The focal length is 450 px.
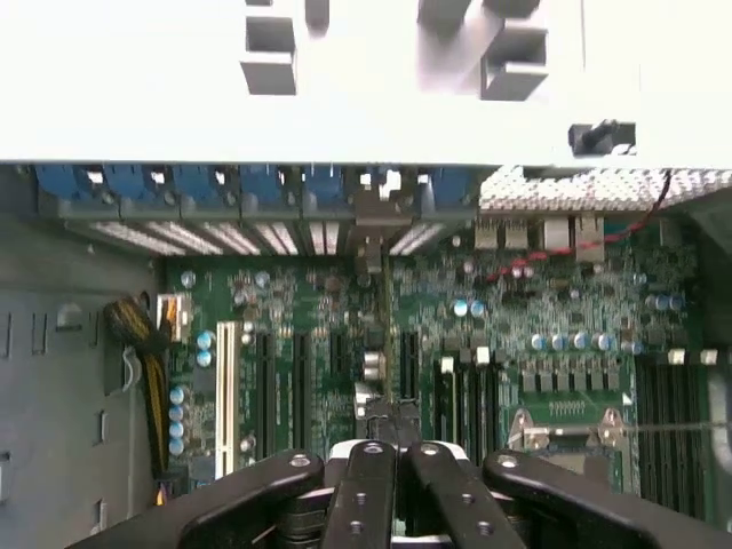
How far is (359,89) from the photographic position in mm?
289

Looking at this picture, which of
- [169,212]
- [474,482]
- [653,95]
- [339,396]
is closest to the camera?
[474,482]

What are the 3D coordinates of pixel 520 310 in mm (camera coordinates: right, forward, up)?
(93, 269, -18)

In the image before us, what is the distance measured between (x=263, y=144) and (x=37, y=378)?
11.4 centimetres

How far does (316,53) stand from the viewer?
289 mm

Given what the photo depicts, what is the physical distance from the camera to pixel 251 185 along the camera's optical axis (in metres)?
0.14

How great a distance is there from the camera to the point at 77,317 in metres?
0.17

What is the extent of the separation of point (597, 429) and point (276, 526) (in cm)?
23.1

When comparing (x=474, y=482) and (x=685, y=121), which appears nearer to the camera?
(x=474, y=482)

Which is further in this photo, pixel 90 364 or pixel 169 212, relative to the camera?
pixel 90 364

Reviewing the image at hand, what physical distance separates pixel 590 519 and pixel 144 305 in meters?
0.23

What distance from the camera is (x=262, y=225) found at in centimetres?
17.2

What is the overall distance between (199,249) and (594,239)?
21.2cm

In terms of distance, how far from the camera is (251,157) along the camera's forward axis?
11.3cm

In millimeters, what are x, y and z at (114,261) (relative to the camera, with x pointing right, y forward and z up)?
(-115, 206, 9)

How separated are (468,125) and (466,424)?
0.19 metres

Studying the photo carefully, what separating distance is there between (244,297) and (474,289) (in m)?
0.13

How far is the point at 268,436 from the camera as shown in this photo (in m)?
0.25

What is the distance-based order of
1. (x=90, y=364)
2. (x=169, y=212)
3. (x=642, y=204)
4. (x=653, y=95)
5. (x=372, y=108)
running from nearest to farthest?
(x=372, y=108) < (x=169, y=212) < (x=90, y=364) < (x=642, y=204) < (x=653, y=95)

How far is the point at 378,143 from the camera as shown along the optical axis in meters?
0.12

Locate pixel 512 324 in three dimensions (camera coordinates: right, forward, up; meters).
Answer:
(0.088, 0.268, -0.026)

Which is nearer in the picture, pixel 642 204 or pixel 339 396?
pixel 642 204

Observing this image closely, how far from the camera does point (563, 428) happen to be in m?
0.26
